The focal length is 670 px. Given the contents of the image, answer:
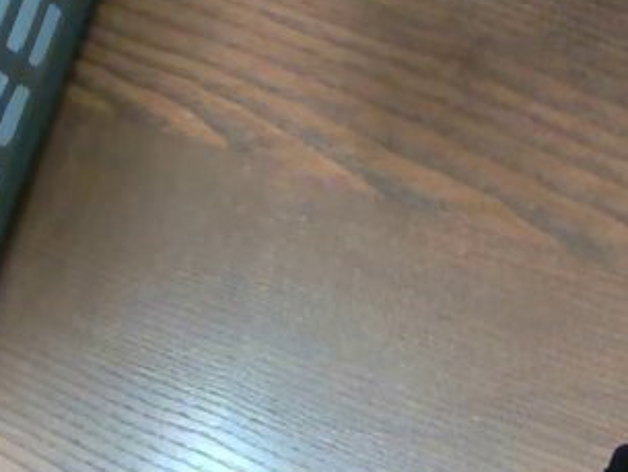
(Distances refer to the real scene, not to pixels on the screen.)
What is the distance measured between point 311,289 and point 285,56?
11.3 centimetres

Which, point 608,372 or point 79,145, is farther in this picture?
point 79,145

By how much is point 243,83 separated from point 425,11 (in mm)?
92

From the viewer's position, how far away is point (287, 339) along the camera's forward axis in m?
0.316

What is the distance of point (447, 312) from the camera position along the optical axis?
31.1 cm

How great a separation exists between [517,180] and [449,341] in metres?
0.080

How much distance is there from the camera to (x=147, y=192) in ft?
1.065

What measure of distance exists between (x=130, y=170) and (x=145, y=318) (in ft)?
0.240

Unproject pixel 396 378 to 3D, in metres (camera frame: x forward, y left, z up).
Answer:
(0.311, -0.037, -0.066)

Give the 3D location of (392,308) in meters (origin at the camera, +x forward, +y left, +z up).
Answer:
(0.313, -0.036, -0.033)

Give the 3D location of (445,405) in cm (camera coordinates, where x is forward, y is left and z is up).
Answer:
(30.8, -6.0, -7.7)

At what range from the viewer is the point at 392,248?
31.4cm

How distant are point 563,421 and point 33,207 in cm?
27.1

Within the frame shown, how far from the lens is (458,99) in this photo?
1.036ft

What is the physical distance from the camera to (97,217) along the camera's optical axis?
1.069 feet

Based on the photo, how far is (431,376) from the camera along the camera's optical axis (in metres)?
0.310

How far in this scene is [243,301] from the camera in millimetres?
318

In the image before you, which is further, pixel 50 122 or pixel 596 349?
pixel 50 122

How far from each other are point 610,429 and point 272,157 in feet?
0.643

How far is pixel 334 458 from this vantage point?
31.1 cm

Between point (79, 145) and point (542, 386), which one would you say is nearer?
point (542, 386)
